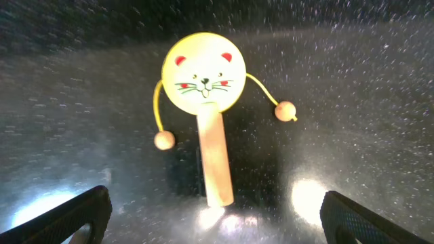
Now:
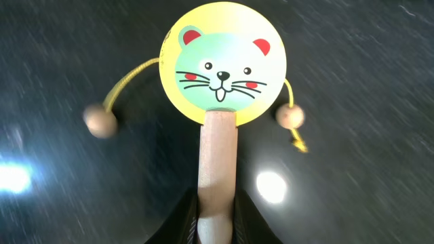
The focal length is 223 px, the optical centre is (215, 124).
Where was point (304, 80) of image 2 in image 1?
[305, 104]
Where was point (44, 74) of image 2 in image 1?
[121, 124]
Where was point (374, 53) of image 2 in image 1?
[359, 76]
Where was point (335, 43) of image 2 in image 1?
[325, 74]
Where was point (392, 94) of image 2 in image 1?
[382, 106]
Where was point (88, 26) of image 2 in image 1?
[147, 89]
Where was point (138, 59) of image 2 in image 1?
hidden
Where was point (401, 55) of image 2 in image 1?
[383, 74]
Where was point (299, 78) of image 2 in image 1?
[300, 104]
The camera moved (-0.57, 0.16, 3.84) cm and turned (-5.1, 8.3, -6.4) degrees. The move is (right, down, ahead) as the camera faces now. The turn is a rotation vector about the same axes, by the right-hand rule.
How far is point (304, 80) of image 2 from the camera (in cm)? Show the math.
In image 1: (305, 104)
Lens distortion: small
Corrected for the turn = (305, 104) rotated by (5.1, -8.3, 6.4) degrees = (273, 93)
Shift in x = 273 - 304 = -31 px
Pixels from centre = 273 - 215 = 58 px
Depth = (focal length · move right - pixels from centre · move ahead) / shift = (223 · (-0.57) - 58 · 3.84) / (-31) = (-127.11 - 222.72) / (-31) = -349.83 / (-31) = 11.3 cm
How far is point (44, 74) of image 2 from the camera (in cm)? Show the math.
In image 1: (121, 124)
Lens distortion: small
Corrected for the turn = (121, 124) rotated by (5.1, -8.3, 6.4) degrees = (81, 90)
Shift in x = 81 - 44 = 37 px
Pixels from centre = 81 - 215 = -134 px
Depth = (focal length · move right - pixels from centre · move ahead) / shift = (223 · (-0.57) - (-134) · 3.84) / 37 = (-127.11 - (-514.56)) / 37 = 387.45 / 37 = 10.5 cm
